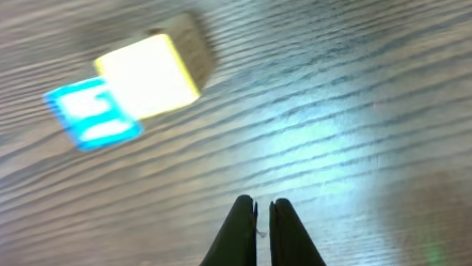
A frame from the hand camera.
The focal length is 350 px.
Tell me the width of the yellow cube @ (155, 72) in the real world. -> about 2.9 centimetres
I'm curious how long the yellow cube @ (155, 72) is. -> about 4.3 centimetres
Tell me the distance between the camera and the yellow cube @ (155, 72). -> about 13.1 centimetres
